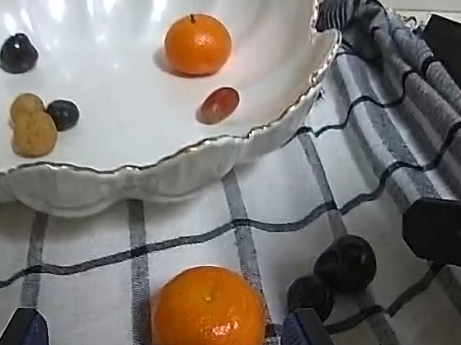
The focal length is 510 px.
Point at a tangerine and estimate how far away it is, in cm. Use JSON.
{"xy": [209, 322], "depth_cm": 18.3}
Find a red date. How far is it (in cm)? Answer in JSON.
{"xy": [222, 100], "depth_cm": 30.5}
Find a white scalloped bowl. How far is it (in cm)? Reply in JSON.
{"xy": [94, 21], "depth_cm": 39.2}
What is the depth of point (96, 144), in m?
0.300
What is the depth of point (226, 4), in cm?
37.0
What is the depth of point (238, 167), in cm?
28.7
